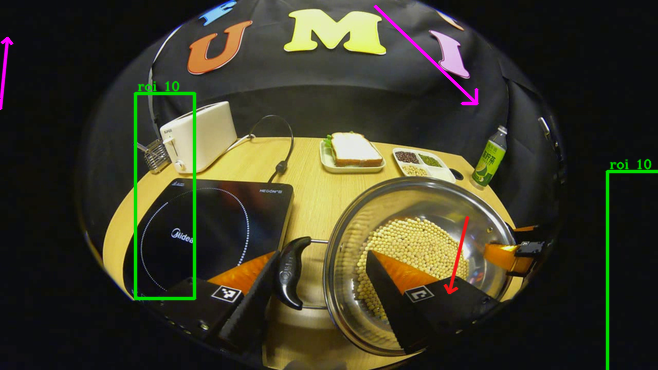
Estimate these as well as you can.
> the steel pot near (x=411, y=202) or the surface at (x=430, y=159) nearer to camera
the steel pot near (x=411, y=202)
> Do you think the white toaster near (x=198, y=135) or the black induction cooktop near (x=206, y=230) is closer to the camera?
the black induction cooktop
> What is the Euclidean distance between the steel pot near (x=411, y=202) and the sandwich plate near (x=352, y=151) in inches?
6.9 in
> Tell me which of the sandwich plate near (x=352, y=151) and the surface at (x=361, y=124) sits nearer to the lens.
the sandwich plate near (x=352, y=151)
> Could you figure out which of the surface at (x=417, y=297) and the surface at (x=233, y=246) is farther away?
the surface at (x=233, y=246)
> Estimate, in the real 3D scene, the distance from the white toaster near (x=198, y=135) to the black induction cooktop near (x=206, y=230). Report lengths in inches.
10.5 in
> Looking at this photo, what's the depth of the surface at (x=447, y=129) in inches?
18.7 in
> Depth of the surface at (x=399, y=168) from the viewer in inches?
13.7 in
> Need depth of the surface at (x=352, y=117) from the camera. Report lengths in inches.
19.1 in
